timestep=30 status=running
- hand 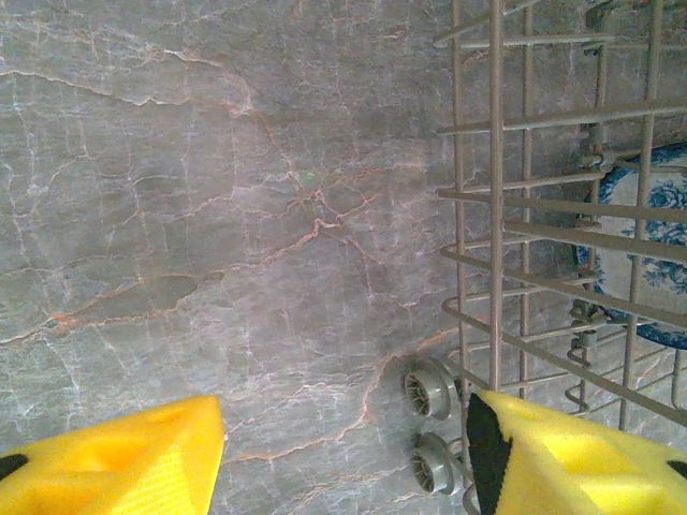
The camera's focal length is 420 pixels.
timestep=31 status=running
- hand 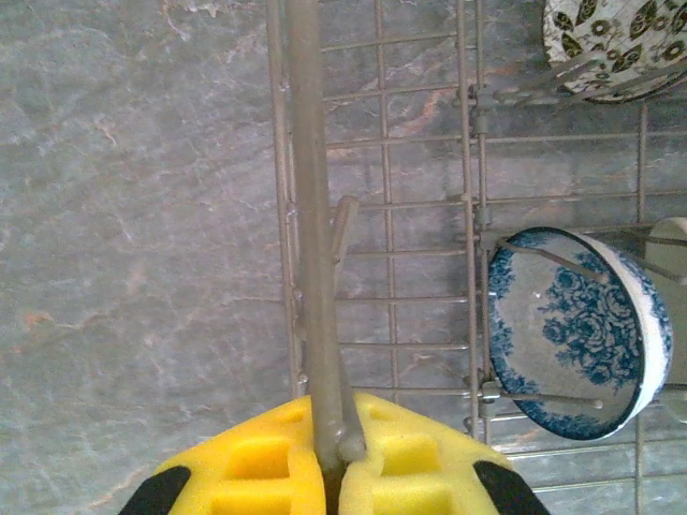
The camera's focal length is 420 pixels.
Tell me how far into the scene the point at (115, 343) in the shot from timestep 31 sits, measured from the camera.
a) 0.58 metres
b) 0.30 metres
b
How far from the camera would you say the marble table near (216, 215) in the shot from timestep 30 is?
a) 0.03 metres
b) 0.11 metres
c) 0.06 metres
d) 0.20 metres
d
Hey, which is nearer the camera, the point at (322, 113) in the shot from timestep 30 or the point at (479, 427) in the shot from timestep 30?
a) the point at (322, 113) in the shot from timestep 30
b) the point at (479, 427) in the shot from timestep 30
b
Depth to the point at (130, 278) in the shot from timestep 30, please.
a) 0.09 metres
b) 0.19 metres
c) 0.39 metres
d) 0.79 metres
b
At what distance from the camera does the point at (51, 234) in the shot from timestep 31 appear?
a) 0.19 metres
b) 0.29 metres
b
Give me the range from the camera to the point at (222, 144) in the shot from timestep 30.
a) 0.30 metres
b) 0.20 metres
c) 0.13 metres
b
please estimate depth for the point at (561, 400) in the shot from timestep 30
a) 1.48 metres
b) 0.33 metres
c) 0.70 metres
b
